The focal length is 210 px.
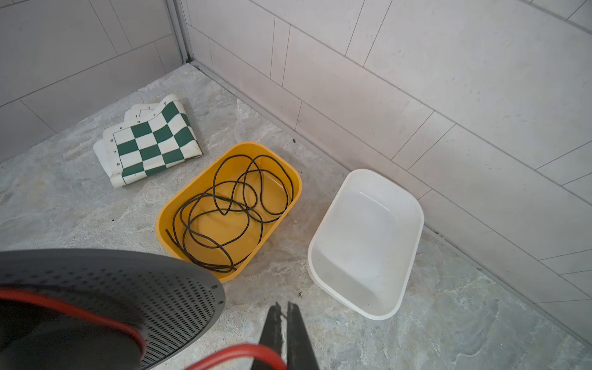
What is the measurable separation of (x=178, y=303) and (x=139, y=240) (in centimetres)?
30.8

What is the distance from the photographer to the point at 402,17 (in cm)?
29.1

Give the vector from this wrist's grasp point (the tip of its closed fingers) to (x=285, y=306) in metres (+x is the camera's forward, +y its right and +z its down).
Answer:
(0.264, 0.001, 0.122)

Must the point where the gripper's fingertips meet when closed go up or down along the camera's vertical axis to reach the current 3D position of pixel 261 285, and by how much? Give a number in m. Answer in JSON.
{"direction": "down", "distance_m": 0.092}

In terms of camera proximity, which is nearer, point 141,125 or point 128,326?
point 128,326

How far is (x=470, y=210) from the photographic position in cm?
40.4

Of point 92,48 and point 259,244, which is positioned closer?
point 259,244

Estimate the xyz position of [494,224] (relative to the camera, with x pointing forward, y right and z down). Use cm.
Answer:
(39.2, 39.5, 4.3)

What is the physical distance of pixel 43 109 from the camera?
1.496 feet

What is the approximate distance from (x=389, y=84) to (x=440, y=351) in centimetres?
43.9

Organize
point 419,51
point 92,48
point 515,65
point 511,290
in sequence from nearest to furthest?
point 515,65 → point 419,51 → point 511,290 → point 92,48

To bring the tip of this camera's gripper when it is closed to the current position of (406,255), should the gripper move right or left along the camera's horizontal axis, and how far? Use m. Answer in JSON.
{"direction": "right", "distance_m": 0.220}

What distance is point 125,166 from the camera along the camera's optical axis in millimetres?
413

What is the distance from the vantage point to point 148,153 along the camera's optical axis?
0.43 meters

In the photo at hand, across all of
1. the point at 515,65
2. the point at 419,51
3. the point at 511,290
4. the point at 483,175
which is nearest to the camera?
the point at 515,65

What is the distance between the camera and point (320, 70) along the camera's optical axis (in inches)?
16.30

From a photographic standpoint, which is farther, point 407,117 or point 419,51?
point 407,117

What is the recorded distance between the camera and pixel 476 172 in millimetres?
357

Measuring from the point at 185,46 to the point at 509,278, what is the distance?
0.97 metres

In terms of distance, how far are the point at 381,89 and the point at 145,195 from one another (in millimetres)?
480

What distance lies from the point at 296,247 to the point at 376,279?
0.530 ft

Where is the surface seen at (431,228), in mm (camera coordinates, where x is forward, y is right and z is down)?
(488, 344, 64)

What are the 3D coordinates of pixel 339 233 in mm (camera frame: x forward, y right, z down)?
(426, 110, 67)

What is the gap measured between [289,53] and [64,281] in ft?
1.58

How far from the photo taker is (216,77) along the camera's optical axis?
599 mm

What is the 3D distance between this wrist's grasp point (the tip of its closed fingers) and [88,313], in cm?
9.4

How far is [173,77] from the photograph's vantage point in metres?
0.56
